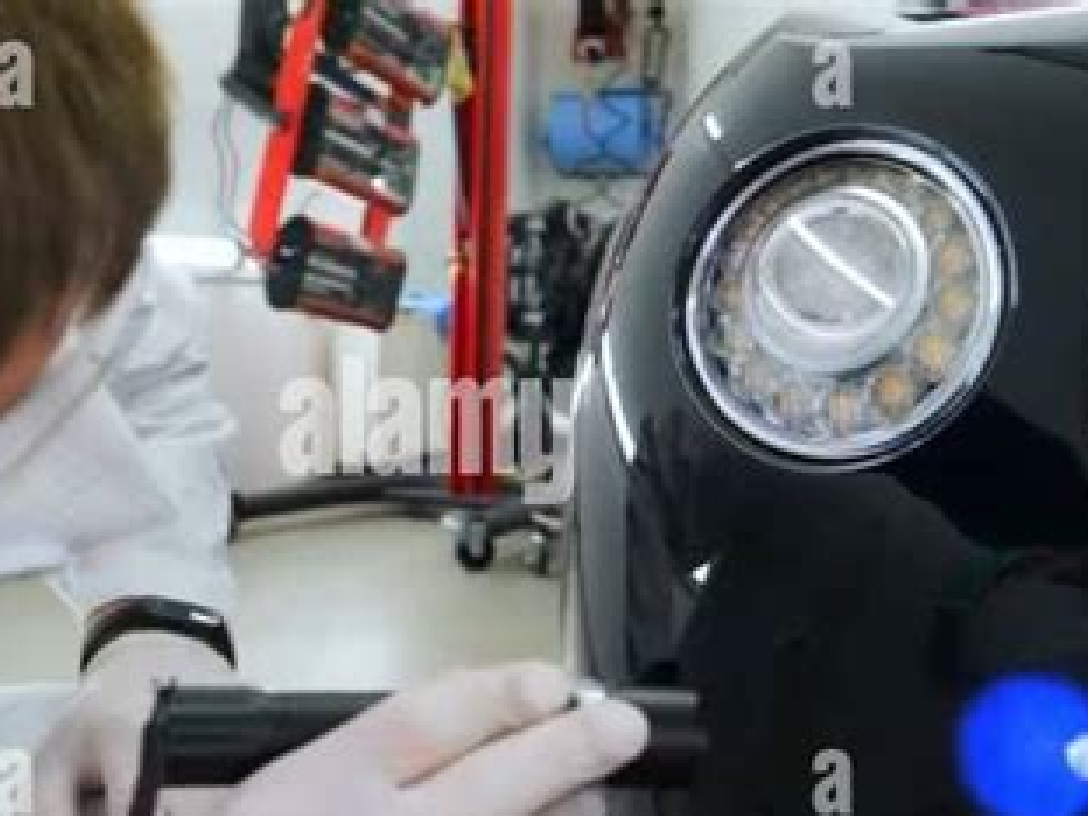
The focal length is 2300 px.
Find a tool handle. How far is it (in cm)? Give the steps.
Pixel: (295, 723)
Edges: (148, 730), (701, 737)
Apparent size = sqrt((701 - 148)**2 + (737 - 730)**2) = 553 px
Actual size ~ 16.8 cm
Distance = focal length * actual size / apparent size = 2300 * 16.8 / 553 = 69.9 cm
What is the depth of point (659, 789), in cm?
71.2
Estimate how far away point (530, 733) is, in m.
0.683
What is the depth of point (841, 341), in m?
0.703
